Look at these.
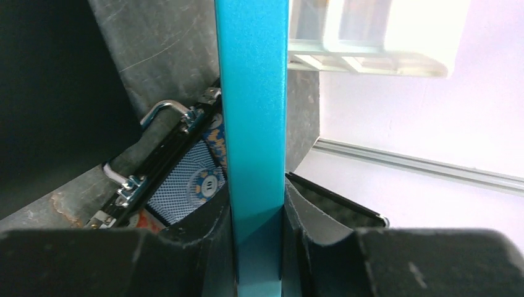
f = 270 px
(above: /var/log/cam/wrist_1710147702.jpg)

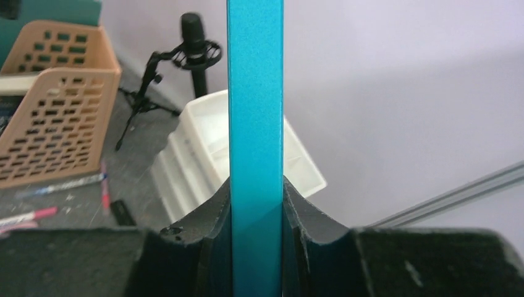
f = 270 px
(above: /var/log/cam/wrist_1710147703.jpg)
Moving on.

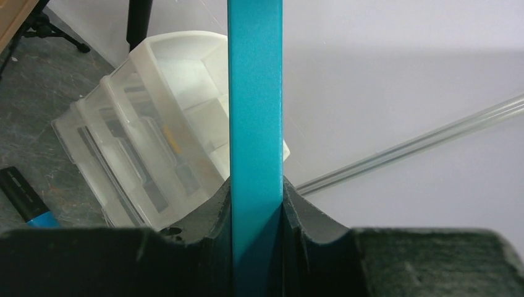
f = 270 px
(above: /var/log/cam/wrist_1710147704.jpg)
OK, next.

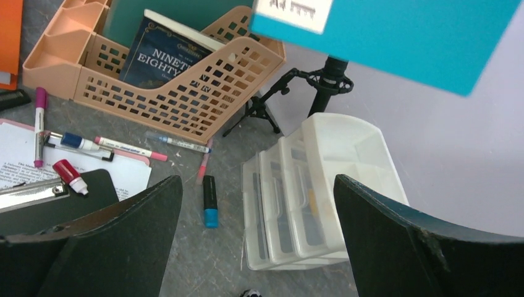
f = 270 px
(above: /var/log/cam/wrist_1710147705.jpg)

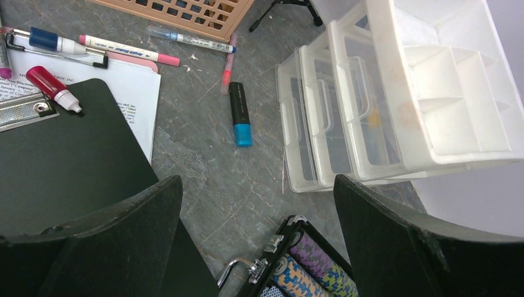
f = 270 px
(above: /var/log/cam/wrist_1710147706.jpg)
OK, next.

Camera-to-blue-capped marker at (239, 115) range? The camera is 41.1 centimetres from the blue-capped marker at (239, 115).
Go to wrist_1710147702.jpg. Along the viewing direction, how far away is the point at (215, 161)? 34.9 centimetres.
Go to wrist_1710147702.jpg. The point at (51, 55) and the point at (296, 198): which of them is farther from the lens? The point at (51, 55) is farther.
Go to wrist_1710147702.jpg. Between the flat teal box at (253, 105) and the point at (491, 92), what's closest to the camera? Closer: the flat teal box at (253, 105)
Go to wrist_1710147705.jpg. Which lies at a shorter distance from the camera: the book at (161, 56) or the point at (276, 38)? The closer one is the point at (276, 38).
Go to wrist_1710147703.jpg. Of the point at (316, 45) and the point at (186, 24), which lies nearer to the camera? The point at (186, 24) is the nearer one.
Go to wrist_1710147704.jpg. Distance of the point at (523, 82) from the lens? 56.9 centimetres from the camera.
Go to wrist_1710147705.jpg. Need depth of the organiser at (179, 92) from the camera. Approximately 45.5 centimetres.
